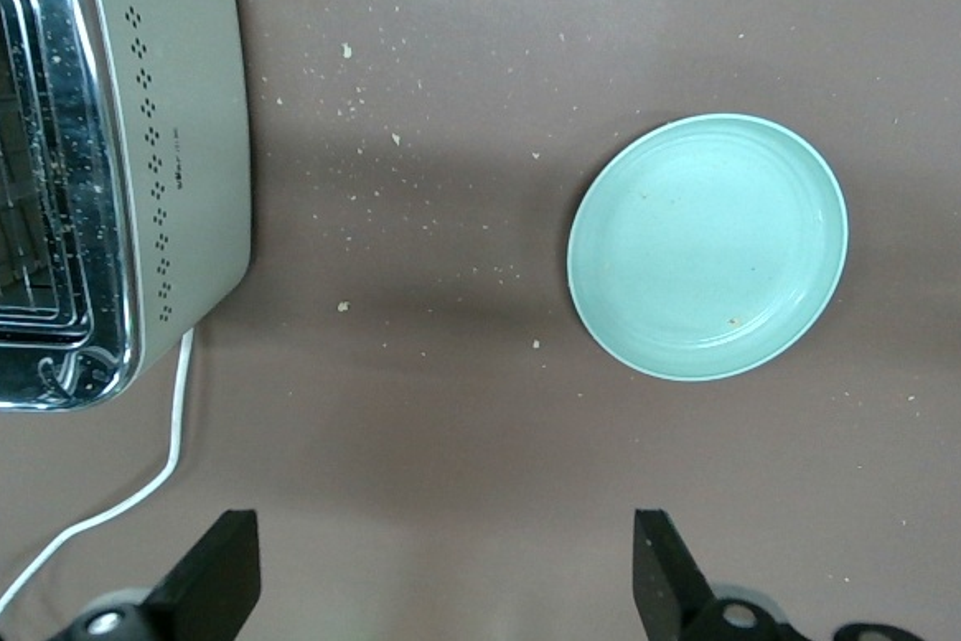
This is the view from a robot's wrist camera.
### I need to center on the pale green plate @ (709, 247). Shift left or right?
Right.

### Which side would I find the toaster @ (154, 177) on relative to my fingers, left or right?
Left.

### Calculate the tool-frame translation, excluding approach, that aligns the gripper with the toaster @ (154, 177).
Left: 15.1 centimetres and up: 10.0 centimetres.

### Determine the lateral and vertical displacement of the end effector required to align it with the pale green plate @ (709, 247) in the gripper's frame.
Right: 17.4 centimetres and up: 6.0 centimetres.

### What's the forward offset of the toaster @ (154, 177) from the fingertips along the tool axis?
15.0 centimetres.

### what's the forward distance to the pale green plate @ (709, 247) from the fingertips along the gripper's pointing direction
31.5 centimetres.

